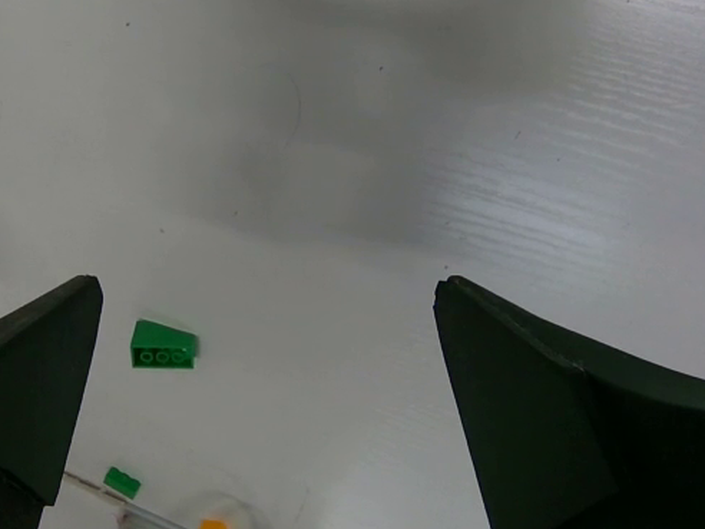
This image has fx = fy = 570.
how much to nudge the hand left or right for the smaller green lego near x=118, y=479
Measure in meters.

0.104 m left

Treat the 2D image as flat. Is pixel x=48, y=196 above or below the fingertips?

above

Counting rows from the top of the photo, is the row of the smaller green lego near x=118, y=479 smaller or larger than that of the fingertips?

larger

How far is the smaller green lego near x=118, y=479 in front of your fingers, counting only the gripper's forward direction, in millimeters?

about 28 mm

